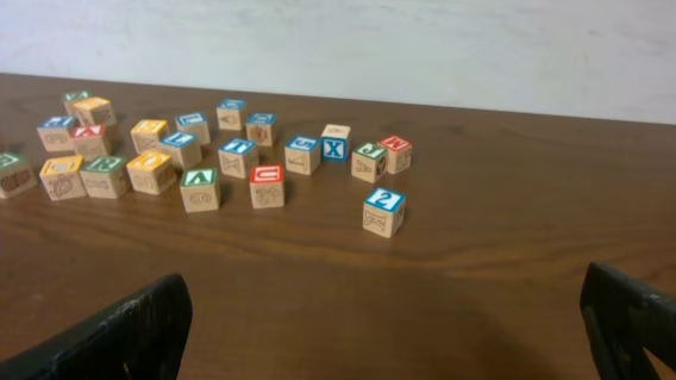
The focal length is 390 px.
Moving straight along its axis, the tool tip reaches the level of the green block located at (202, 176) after 25.2 cm.
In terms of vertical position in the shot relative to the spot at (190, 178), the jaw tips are further down.
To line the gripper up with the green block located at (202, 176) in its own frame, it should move 16.5 cm to the left and 9.1 cm down.
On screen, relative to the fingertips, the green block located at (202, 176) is higher.
